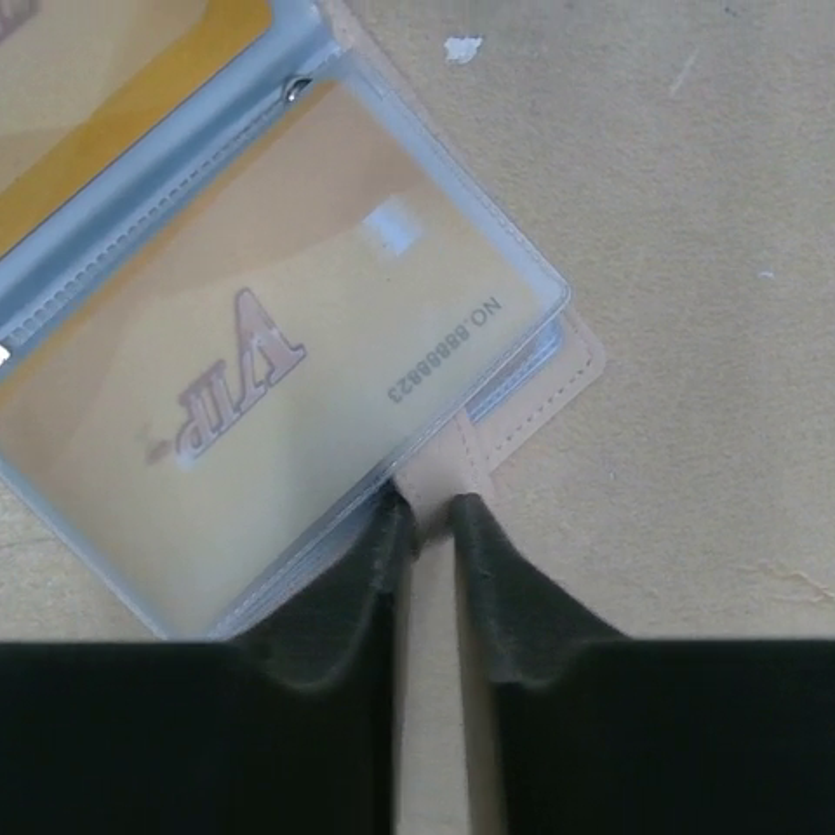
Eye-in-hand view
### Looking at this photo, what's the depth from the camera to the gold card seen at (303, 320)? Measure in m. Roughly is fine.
0.13 metres.

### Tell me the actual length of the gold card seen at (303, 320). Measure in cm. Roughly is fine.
8 centimetres.

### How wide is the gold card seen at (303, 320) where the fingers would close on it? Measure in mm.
54 millimetres.

